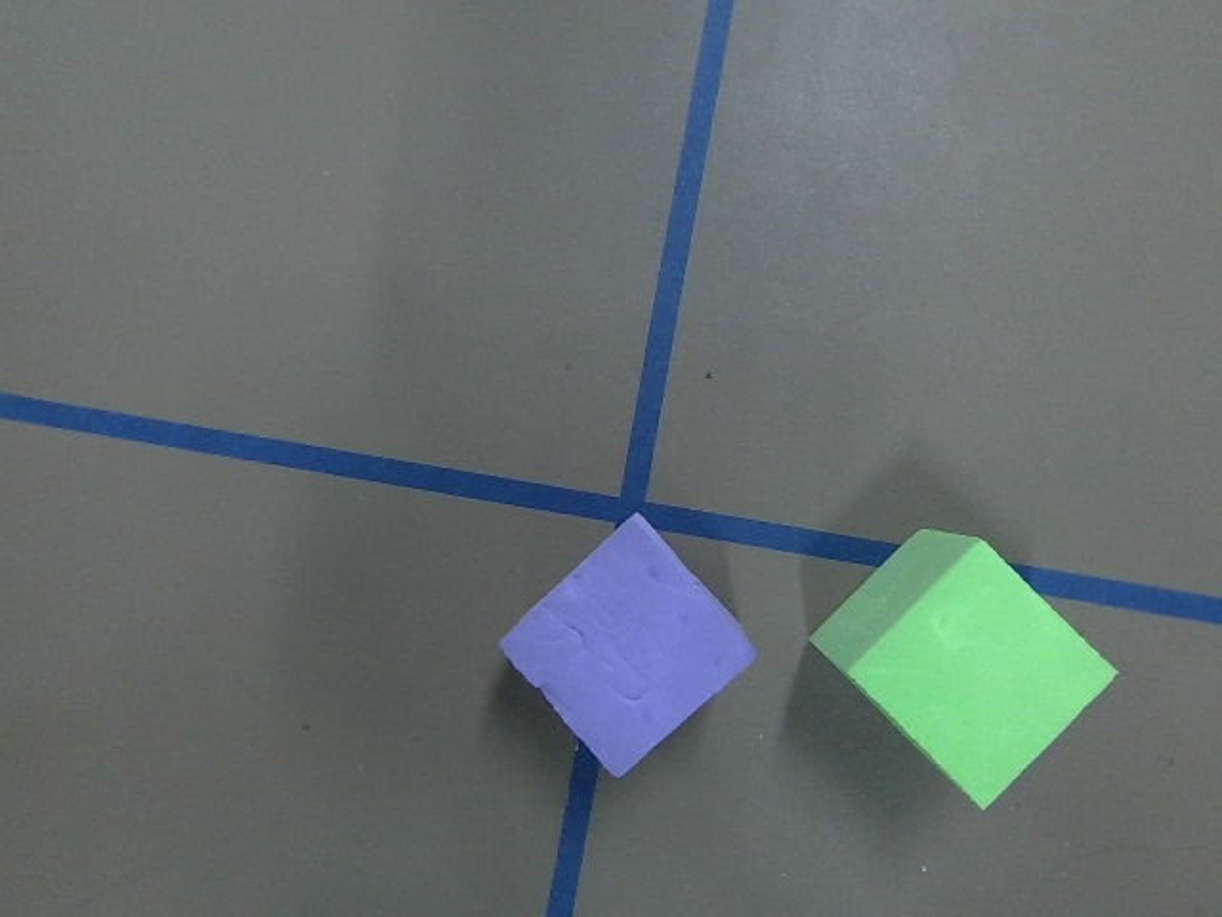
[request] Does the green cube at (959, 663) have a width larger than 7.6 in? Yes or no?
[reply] No.
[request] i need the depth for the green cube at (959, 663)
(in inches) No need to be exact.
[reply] Seen from the camera, the green cube at (959, 663) lies at a depth of 11 in.
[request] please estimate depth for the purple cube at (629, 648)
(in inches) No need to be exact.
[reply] The camera sees the purple cube at (629, 648) at a depth of 11 in.
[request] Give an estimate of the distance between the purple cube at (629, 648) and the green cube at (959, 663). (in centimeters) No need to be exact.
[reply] The real-world distance between the purple cube at (629, 648) and the green cube at (959, 663) is approximately 10 cm.
